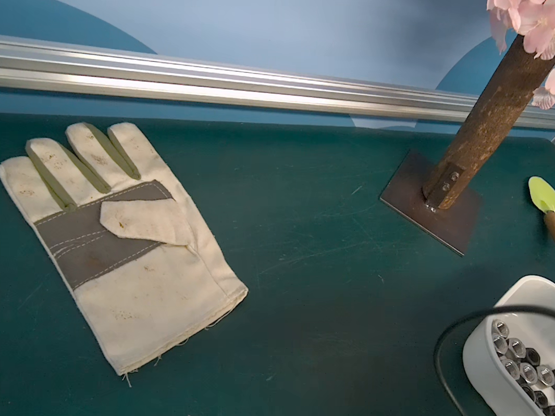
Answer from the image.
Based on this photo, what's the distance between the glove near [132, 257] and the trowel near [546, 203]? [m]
0.61 m
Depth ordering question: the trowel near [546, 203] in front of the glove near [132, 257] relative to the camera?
no
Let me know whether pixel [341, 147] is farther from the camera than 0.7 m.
no
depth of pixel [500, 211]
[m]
0.50 m
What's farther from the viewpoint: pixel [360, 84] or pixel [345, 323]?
pixel [360, 84]
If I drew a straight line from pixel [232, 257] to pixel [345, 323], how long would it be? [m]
0.13 m
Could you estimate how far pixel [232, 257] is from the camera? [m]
0.38 m
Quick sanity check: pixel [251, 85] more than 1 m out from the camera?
no
